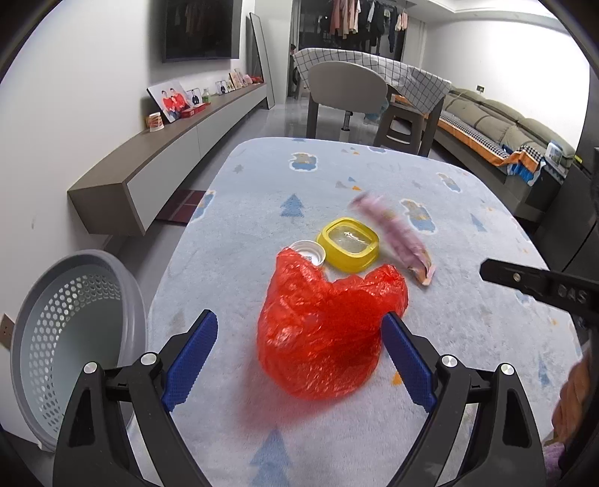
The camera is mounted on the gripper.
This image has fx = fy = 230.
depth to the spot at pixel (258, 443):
124 mm.
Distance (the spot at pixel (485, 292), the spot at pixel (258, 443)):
314 mm.
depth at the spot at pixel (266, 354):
126 mm.
